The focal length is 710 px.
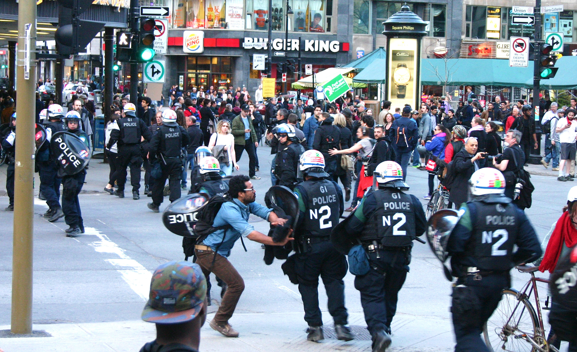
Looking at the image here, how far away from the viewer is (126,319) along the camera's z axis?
7486 mm

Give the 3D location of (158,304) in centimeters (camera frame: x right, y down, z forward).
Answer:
(-51, 50, 276)

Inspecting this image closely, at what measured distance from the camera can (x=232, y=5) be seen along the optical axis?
2001 inches

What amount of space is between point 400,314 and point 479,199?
110 inches

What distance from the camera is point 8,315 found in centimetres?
740

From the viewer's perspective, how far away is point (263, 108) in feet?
109

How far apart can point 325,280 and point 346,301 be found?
5.50 ft

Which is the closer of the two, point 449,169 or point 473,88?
point 449,169

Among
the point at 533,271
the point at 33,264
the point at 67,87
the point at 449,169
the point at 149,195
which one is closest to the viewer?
the point at 533,271

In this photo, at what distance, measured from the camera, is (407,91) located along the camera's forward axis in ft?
80.7

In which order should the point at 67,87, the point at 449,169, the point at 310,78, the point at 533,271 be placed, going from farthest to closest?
the point at 67,87 → the point at 310,78 → the point at 449,169 → the point at 533,271

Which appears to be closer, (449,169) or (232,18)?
(449,169)

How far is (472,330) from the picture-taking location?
17.0 feet

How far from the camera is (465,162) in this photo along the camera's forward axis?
10.7 m

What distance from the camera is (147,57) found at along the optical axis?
15.3 metres

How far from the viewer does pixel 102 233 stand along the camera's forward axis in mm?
11375

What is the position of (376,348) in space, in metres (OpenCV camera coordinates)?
(0.75, 1.47, 6.03)

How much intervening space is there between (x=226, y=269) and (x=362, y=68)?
3064 cm

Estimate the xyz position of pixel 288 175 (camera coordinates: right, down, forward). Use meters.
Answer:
(-0.01, 0.00, 11.34)

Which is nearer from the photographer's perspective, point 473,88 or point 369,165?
point 369,165

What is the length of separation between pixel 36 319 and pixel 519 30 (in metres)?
46.7

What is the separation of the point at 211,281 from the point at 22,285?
316 cm

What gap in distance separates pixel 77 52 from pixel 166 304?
478 cm
